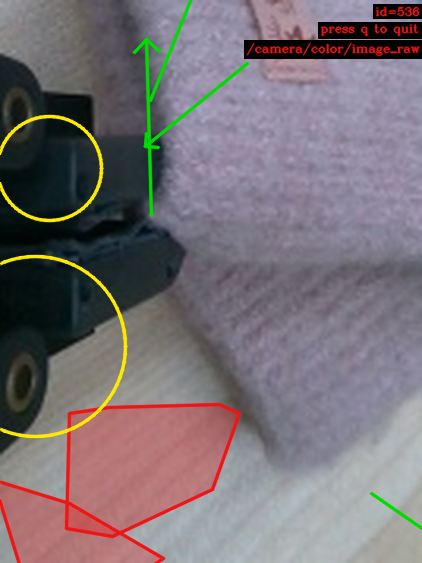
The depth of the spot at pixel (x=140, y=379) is 14.4 cm.
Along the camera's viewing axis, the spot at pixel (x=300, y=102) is 11.8 cm out.
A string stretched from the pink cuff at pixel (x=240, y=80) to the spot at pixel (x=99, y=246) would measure 3.4 cm.
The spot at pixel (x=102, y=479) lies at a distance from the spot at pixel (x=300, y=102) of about 8.3 cm.
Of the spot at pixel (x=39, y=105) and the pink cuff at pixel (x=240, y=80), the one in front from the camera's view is the spot at pixel (x=39, y=105).
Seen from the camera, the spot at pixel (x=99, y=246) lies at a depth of 8.4 cm.
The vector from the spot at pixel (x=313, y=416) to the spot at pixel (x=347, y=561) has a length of 3.4 cm.
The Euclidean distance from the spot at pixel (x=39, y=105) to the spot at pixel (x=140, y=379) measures 8.2 cm.
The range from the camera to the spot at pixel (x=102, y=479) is 14.4 cm.
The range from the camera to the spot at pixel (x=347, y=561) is 15.6 cm.
